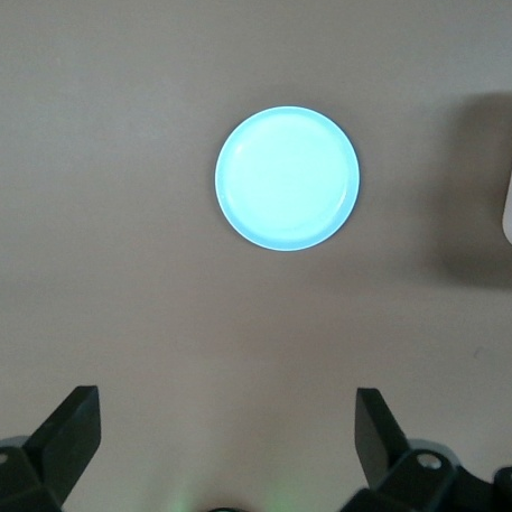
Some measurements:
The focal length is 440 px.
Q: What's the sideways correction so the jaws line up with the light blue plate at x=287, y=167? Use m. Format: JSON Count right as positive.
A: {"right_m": 0.053}
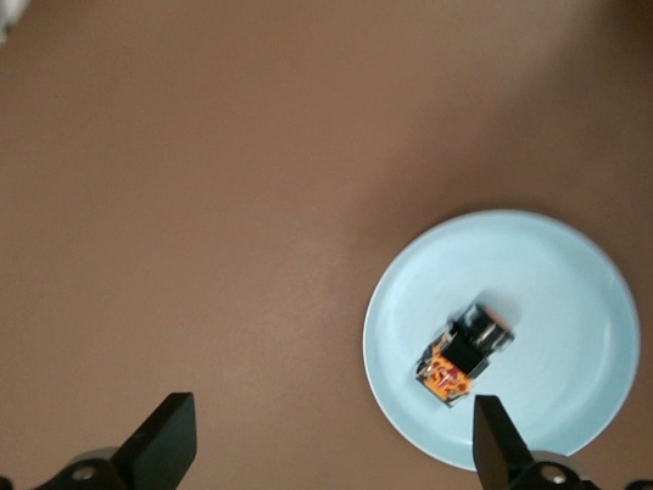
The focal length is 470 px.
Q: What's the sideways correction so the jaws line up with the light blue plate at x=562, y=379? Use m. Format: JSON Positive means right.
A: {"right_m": 0.151}
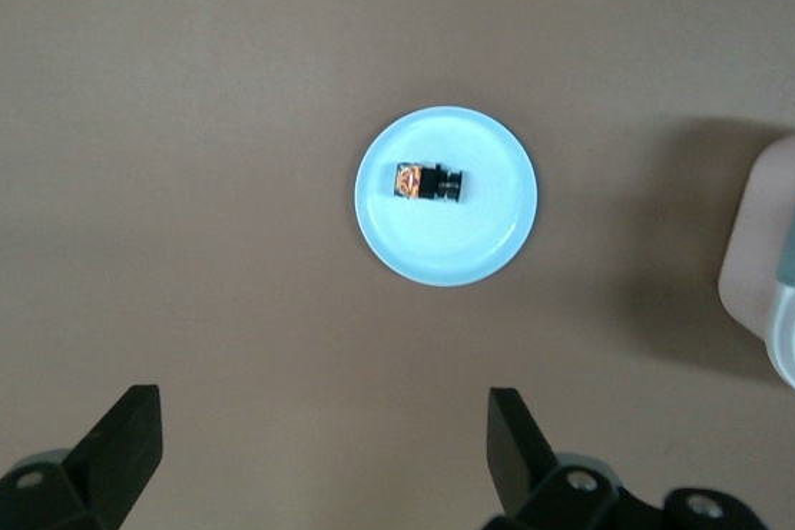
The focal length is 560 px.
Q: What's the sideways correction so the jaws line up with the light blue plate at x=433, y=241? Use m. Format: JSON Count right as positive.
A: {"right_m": 0.088}
